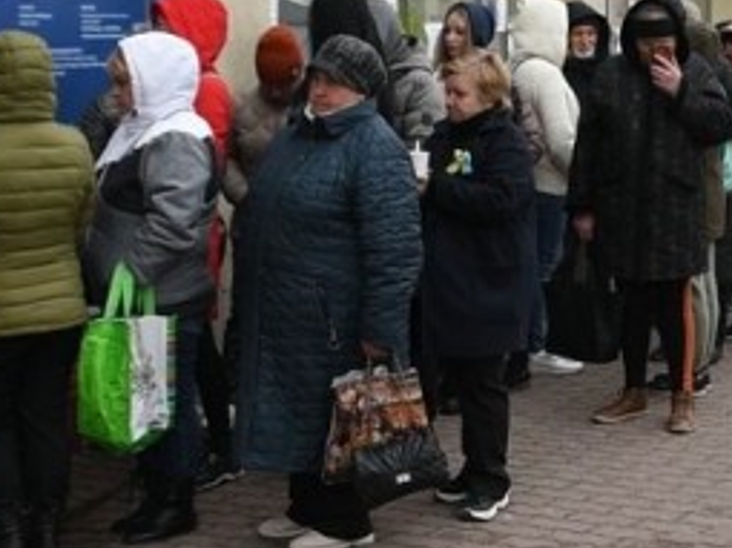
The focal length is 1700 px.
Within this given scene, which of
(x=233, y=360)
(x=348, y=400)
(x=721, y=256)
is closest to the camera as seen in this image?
(x=348, y=400)

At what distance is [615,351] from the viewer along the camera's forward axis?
8.18 metres

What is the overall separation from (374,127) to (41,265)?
1159mm

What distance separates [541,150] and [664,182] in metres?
1.05

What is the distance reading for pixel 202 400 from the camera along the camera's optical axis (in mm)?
6669

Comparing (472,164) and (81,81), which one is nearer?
(472,164)

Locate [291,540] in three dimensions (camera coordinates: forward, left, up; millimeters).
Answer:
(5946, 258, -925)

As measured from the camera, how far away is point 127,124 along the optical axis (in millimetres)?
5832

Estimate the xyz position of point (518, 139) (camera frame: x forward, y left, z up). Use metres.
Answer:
(6.26, -0.56, 0.50)

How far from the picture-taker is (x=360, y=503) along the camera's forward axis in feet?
19.1

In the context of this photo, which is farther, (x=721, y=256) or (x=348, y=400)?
(x=721, y=256)

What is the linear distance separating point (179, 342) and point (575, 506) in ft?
5.44

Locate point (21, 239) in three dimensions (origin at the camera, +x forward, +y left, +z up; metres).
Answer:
(5.41, 1.09, 0.11)

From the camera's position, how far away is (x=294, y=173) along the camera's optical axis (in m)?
5.57

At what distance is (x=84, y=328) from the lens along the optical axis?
5.61 metres

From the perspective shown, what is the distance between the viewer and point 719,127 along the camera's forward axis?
23.5ft

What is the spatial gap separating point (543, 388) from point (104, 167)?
3366 millimetres

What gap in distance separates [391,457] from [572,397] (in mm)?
3027

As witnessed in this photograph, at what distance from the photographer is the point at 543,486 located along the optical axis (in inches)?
264

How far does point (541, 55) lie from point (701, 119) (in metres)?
1.35

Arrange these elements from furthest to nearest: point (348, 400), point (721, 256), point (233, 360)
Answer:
point (721, 256), point (233, 360), point (348, 400)

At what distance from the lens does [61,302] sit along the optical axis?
18.1ft

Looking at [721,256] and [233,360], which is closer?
[233,360]
